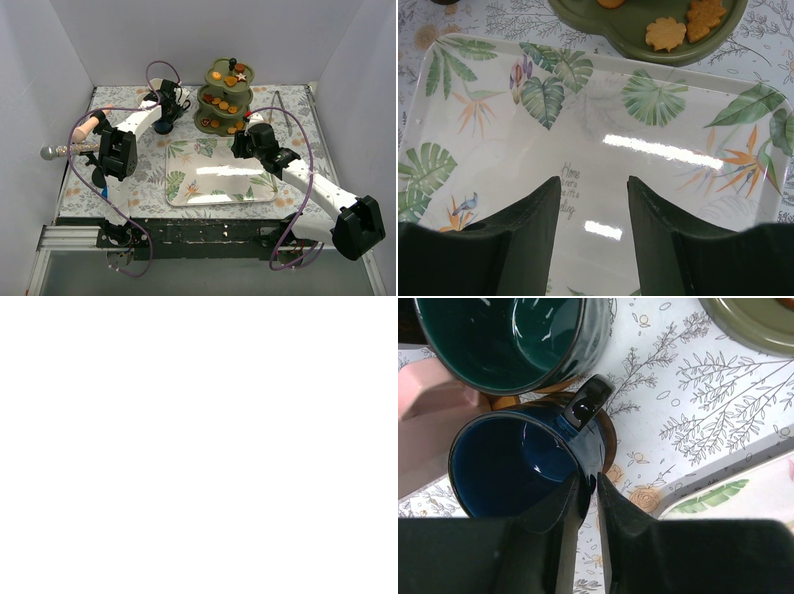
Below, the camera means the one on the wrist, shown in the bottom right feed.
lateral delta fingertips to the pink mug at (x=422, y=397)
Left: 8.7 cm

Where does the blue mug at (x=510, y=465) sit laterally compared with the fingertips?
Left: 6.4 cm

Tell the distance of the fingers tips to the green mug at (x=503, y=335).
12.3 cm

